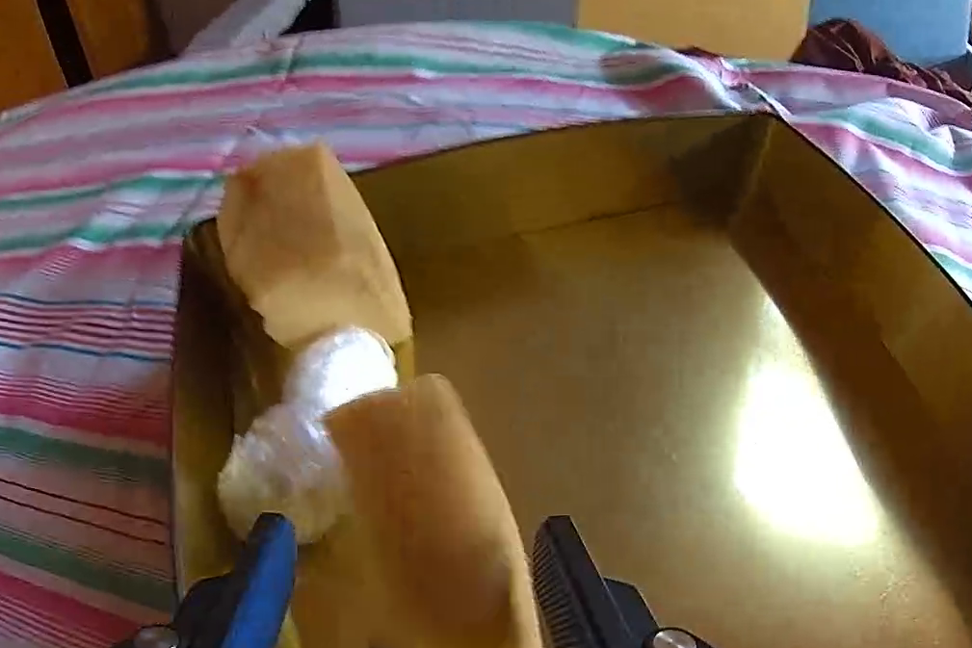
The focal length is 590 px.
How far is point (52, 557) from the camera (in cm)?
18.8
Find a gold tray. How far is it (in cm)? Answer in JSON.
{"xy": [696, 351], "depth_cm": 21.5}
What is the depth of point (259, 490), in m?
0.160
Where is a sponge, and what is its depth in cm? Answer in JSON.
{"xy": [306, 256], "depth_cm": 17.1}
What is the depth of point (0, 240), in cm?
32.5
